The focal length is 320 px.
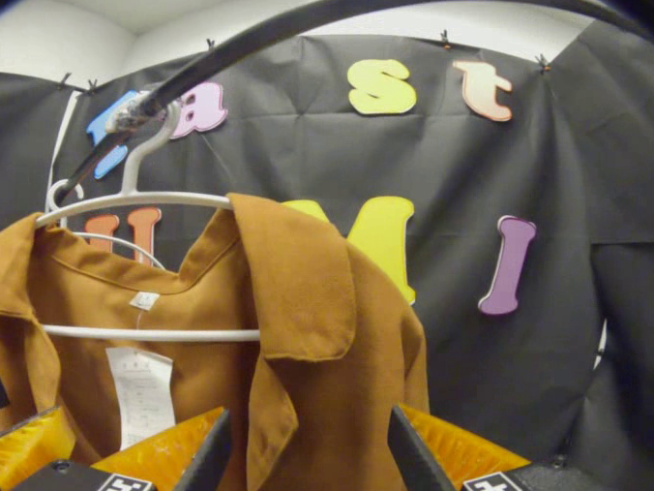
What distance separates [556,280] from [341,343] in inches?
32.91

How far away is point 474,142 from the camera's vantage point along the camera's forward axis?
0.749m

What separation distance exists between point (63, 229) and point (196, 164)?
66.8 centimetres

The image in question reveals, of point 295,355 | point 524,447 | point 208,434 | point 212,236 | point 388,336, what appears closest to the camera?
point 208,434

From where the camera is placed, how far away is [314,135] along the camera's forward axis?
0.774 m

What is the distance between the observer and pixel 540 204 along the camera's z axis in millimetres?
724

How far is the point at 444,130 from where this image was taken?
2.508 feet

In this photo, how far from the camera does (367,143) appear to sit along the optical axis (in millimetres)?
767

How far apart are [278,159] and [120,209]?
486mm

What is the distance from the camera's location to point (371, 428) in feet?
0.505

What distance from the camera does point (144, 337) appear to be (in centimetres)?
16.0

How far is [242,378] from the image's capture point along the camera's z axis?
17.5 cm

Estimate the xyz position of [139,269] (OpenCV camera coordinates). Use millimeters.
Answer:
(-138, 16, 199)

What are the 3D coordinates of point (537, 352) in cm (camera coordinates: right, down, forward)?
(60.2, 31.0, 67.7)

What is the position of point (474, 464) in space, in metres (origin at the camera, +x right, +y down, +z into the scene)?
(0.054, 0.083, 0.073)

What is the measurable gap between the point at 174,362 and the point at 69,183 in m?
0.324

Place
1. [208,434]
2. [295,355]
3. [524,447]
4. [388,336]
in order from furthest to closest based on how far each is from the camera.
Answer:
[524,447] → [388,336] → [295,355] → [208,434]

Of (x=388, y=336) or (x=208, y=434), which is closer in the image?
(x=208, y=434)

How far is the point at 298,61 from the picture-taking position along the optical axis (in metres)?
0.807

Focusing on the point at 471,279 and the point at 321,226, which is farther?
the point at 471,279

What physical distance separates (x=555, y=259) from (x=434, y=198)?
0.406m

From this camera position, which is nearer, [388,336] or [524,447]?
[388,336]

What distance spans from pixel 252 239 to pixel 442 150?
0.746 m
